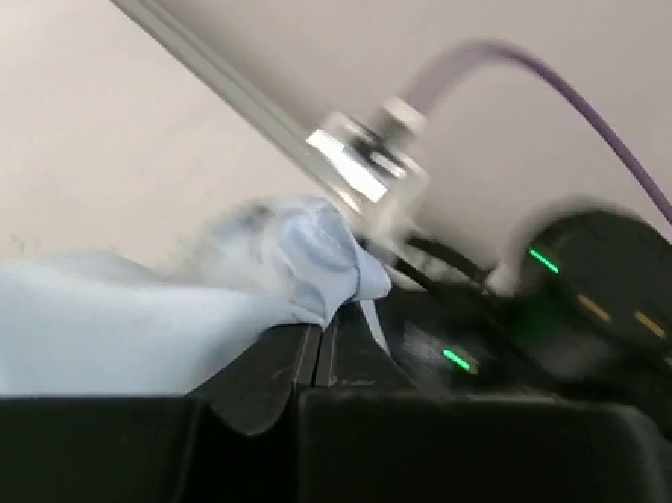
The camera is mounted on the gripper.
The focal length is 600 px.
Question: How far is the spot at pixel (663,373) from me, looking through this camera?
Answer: 278 mm

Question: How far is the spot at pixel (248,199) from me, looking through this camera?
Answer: 699 mm

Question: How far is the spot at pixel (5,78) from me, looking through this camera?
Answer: 653 mm

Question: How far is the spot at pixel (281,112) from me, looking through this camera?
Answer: 769 mm

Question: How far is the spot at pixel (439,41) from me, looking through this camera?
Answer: 591 mm

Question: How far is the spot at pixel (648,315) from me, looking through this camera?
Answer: 223 mm

